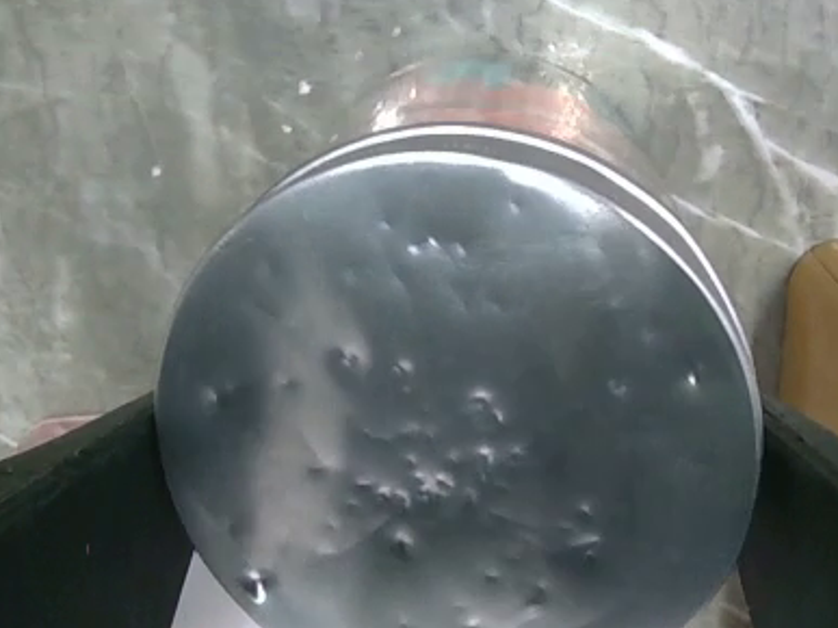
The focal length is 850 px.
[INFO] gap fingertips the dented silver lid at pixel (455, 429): 1.4 inches
